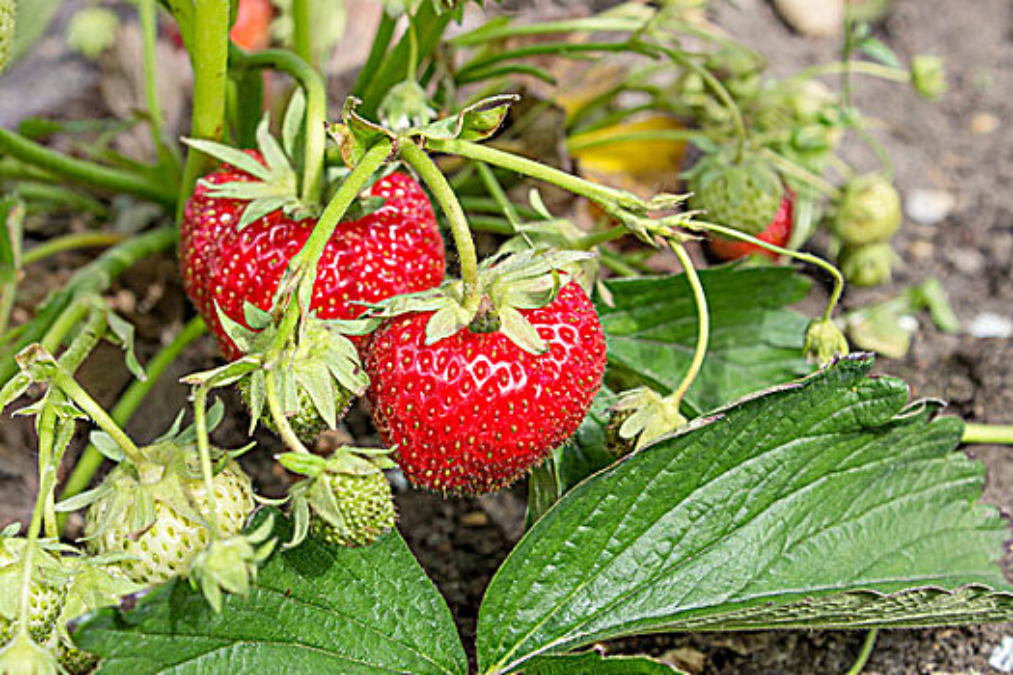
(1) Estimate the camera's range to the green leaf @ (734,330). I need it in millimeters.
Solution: Approximately 289 millimeters.
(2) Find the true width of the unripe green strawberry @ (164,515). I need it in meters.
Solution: Approximately 0.02 meters.
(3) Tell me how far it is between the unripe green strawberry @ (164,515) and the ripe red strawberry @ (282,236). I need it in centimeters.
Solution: Approximately 4 centimeters.
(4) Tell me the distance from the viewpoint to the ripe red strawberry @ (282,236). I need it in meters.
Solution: Approximately 0.24 meters.
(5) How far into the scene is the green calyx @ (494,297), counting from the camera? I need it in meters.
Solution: Approximately 0.23 meters.
